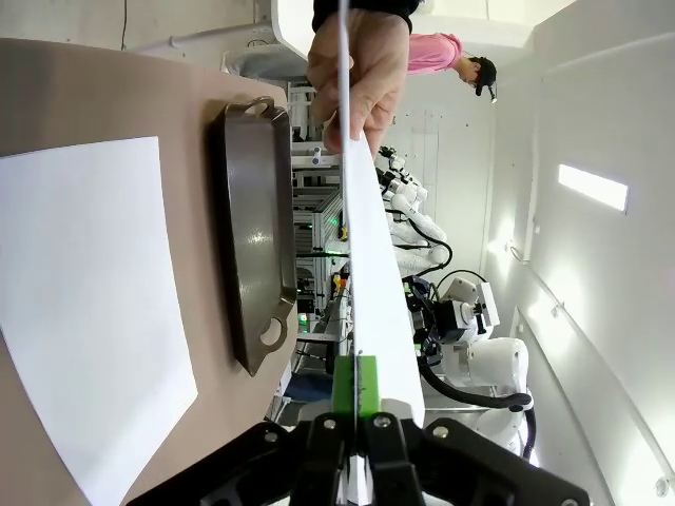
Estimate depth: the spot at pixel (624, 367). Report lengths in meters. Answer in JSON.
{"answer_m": 1.816}
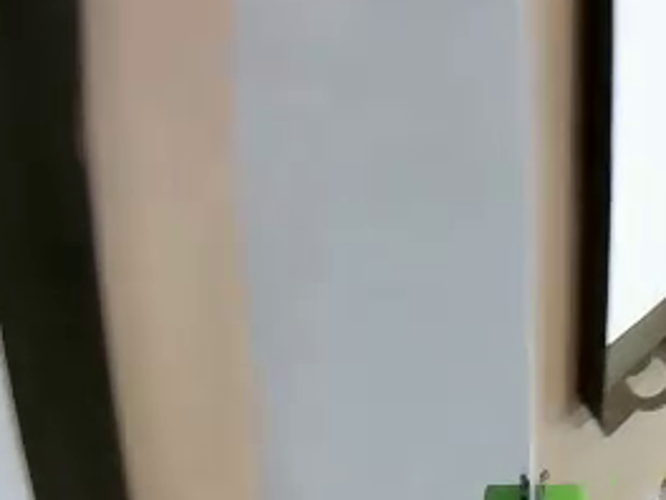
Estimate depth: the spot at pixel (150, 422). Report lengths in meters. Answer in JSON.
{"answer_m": 0.335}
